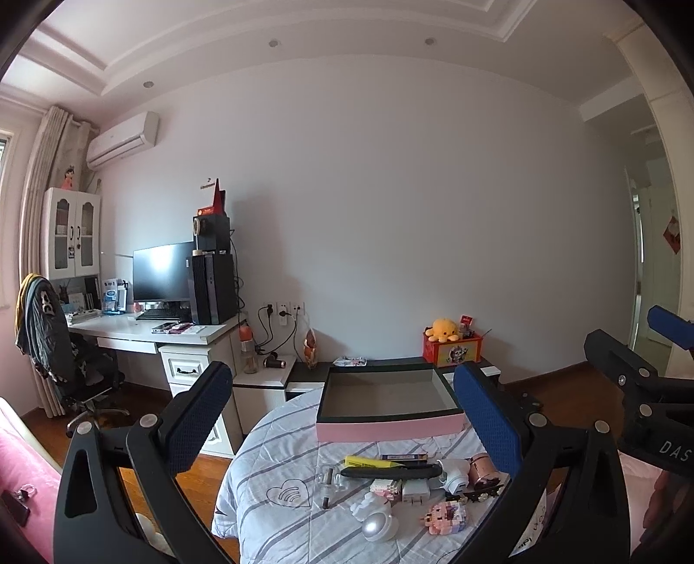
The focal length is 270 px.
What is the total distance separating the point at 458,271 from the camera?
158.3 cm

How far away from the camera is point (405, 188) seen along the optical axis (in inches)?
60.79

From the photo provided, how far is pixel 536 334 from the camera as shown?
5.299 ft

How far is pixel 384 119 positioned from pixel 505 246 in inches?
46.15

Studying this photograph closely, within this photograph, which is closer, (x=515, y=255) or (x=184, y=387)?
(x=184, y=387)

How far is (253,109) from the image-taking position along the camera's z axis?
1.499 m

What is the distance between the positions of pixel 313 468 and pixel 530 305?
1.891 metres

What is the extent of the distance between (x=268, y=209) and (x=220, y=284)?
554 millimetres

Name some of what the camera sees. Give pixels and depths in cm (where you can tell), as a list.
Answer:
- box [390,427]: 43.4 cm
- white dome [378,525]
- quilt [277,438]: 44.6 cm

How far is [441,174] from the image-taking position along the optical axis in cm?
153.3

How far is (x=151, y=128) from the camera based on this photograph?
1433 millimetres

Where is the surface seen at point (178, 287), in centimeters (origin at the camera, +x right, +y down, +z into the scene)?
(-101.0, 1.4, 143.7)

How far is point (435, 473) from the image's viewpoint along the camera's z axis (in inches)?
11.23

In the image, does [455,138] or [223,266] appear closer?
[223,266]

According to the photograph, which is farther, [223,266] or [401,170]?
[401,170]

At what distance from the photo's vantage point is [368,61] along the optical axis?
1453mm

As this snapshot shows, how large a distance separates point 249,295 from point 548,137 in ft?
8.748

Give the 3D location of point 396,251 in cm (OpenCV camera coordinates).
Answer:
(33.1, -20.3, 157.6)
